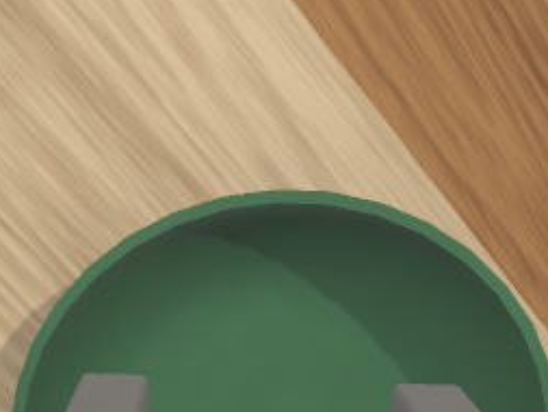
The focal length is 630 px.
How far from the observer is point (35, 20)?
17.2 centimetres

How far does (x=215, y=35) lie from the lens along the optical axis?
0.18m

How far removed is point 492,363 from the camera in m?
0.17

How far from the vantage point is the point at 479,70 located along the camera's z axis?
0.613ft

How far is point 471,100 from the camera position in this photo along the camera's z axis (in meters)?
0.19

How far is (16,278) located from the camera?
0.18m

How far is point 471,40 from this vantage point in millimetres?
185
